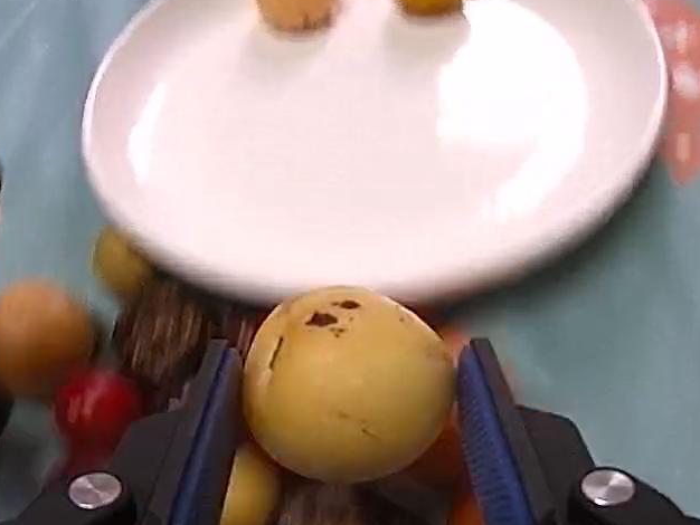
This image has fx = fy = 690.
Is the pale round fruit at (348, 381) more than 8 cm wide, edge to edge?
No.
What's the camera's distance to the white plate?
29 cm.
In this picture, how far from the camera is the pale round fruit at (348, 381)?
12 cm.
